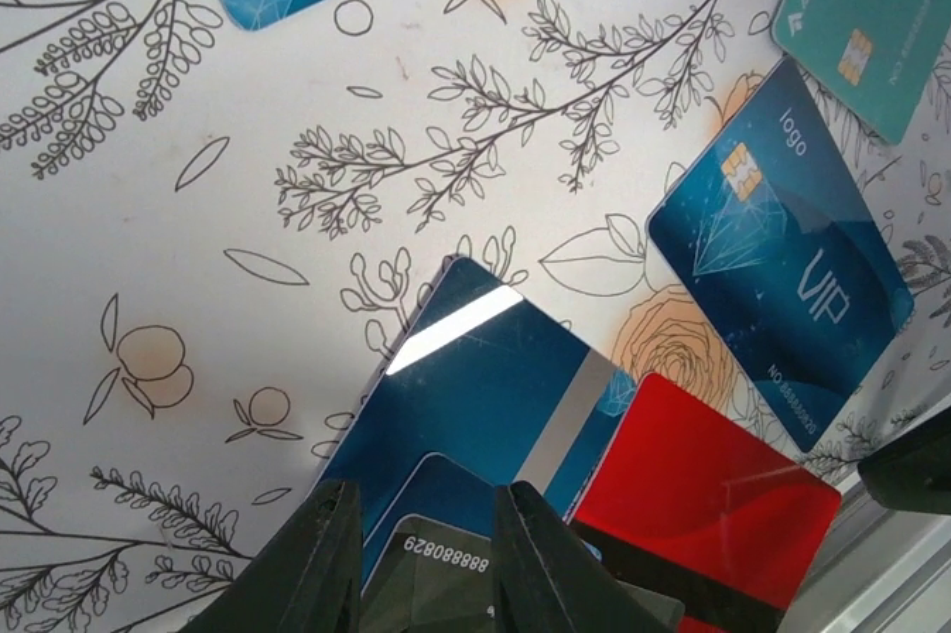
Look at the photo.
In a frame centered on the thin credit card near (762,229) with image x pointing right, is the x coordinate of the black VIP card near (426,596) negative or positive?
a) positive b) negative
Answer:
b) negative
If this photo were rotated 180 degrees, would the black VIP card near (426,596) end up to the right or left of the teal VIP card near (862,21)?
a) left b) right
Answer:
b) right
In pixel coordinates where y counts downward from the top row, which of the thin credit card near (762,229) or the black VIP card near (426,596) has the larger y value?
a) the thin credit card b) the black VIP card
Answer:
b) the black VIP card
